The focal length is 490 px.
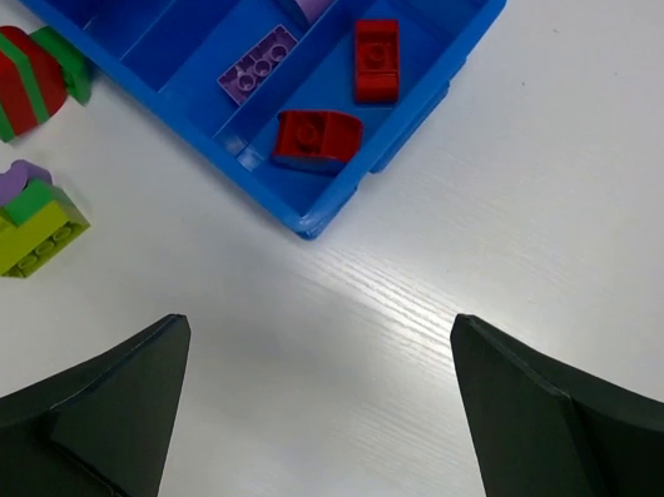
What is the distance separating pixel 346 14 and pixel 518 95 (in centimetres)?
14.4

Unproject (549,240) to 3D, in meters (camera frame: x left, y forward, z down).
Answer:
(-0.162, 0.367, -0.006)

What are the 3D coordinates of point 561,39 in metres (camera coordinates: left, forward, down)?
(-0.179, 0.384, -0.163)

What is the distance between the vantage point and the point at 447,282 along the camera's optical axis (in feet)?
1.196

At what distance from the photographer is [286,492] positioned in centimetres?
34.9

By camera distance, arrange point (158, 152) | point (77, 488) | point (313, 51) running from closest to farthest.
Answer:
point (77, 488) → point (313, 51) → point (158, 152)

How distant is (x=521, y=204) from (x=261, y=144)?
20.1 centimetres

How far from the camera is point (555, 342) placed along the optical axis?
35.9 centimetres

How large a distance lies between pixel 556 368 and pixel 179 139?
34.1 centimetres

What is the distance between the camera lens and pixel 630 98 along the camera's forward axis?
1.240ft

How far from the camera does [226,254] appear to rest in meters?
0.368

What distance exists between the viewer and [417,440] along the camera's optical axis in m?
0.352

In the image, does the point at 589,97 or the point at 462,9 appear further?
the point at 589,97

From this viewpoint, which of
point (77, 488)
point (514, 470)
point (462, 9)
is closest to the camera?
point (77, 488)

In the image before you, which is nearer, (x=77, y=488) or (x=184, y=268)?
(x=77, y=488)

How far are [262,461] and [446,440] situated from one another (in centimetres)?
13.3

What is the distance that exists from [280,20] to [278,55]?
37 millimetres

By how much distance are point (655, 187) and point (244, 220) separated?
12.25 inches

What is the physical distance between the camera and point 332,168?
1.139ft

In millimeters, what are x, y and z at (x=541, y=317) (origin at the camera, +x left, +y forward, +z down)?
(-154, 361, 51)

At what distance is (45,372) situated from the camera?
0.360 metres

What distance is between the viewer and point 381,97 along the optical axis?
14.35 inches

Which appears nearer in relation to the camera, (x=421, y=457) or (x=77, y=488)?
(x=77, y=488)
